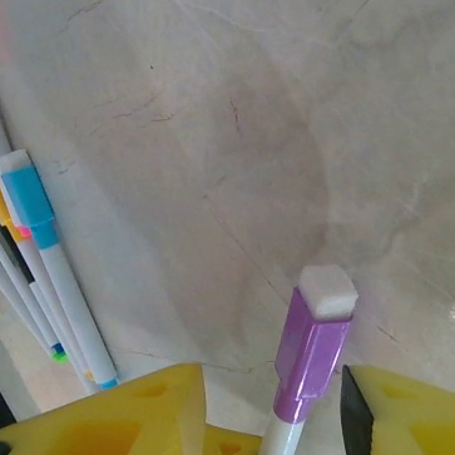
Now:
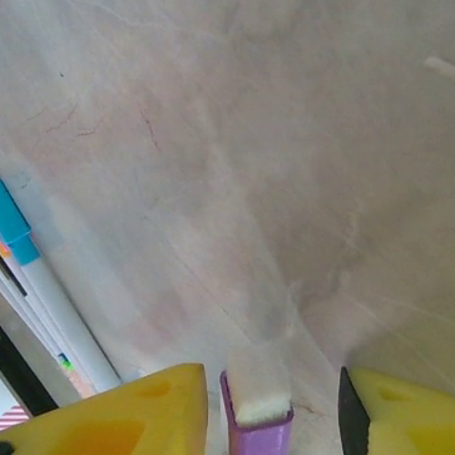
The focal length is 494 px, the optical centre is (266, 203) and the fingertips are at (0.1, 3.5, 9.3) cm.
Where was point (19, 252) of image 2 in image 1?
[40, 236]
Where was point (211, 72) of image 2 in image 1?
[312, 69]
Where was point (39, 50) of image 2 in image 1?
[133, 45]
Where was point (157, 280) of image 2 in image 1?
[197, 258]
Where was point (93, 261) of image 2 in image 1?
[124, 244]
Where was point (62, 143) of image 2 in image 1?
[128, 128]
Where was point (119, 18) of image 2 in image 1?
[232, 23]
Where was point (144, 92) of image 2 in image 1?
[239, 84]
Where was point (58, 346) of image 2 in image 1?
[55, 336]
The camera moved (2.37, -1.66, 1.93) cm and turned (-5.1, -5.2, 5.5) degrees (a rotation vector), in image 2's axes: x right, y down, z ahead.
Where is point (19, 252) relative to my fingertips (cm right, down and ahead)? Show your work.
Match in image 1: (40, 236)
Lens distortion: small
With the camera's turn undone = (40, 236) rotated by (5.1, 5.2, -5.5) degrees = (95, 210)
Parallax in x = 95 - 19 = 76 px
Pixels from centre = 95 - 266 = -171 px
Depth = (focal length × move right - pixels from centre × move ahead) / parallax = (494 × 2.37 - (-171) × 1.93) / 76 = (1170.78 - (-330.03)) / 76 = 1500.81 / 76 = 19.7 cm
Right of the camera = (x - centre x) × depth / focal length = (19 - 266) × 19.7 / 494 = -9.8 cm
Down from the camera = (y - centre y) × depth / focal length = (252 - 203) × 19.7 / 494 = 2.0 cm
From the fingertips = (right, down, depth) - fingertips = (-9.8, 2.0, 19.7) - (0.1, 3.5, 9.3) = (-9.9, -1.5, 10.4) cm
Would closing now pinch that exact spot? no
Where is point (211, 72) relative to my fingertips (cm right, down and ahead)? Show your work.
Match in image 1: (312, 69)
Lens distortion: small
With the camera's turn undone = (312, 69) rotated by (5.1, 5.2, -5.5) degrees = (344, 12)
Parallax in x = 344 - 211 = 133 px
Pixels from centre = 344 - 266 = 78 px
Depth = (focal length × move right - pixels from centre × move ahead) / parallax = (494 × 2.37 - 78 × 1.93) / 133 = (1170.78 - 150.54) / 133 = 1020.24 / 133 = 7.7 cm
Right of the camera = (x - centre x) × depth / focal length = (211 - 266) × 7.7 / 494 = -0.9 cm
Down from the camera = (y - centre y) × depth / focal length = (72 - 203) × 7.7 / 494 = -2.0 cm
From the fingertips = (right, down, depth) - fingertips = (-0.9, -2.0, 7.7) - (0.1, 3.5, 9.3) = (-1.0, -5.5, -1.6) cm
Would closing now pinch that exact spot? no
